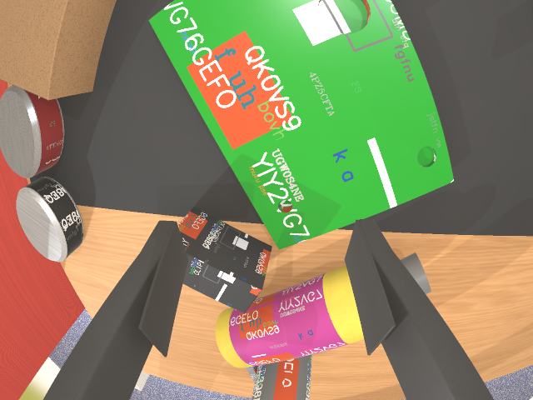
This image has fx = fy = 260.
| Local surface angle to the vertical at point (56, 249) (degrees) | 90 degrees |
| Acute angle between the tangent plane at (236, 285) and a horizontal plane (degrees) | 1 degree |
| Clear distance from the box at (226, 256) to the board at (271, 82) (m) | 0.01 m |
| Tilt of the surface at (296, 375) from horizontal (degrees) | 90 degrees |
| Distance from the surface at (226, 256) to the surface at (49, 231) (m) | 0.18 m |
